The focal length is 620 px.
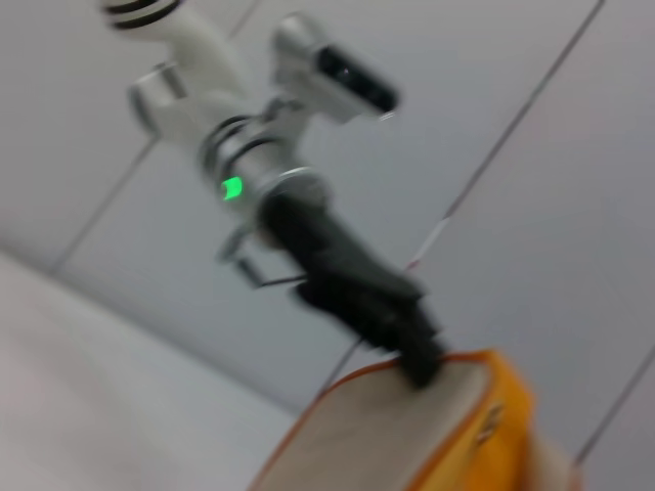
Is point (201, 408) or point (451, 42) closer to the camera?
point (201, 408)

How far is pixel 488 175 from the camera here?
87.0 cm

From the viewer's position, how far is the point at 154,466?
1.613 ft

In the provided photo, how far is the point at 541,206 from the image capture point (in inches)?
32.81

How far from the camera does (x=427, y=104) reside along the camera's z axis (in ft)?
2.734

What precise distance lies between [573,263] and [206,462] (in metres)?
0.540

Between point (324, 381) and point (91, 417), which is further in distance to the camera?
point (324, 381)

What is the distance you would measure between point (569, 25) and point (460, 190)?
0.269 metres

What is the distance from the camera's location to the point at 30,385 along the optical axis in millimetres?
481

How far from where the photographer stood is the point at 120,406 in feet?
1.770

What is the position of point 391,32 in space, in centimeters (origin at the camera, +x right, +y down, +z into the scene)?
(7.2, -27.3, 79.0)

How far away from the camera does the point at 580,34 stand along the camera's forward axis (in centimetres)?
84.2

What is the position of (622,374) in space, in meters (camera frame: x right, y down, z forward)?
(0.369, 0.164, 0.802)

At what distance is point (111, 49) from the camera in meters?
0.686

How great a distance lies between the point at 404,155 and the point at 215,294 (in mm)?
313

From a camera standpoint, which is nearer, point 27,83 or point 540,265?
point 27,83

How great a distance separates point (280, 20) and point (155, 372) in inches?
16.91

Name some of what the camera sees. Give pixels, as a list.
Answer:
- bag [399, 440]
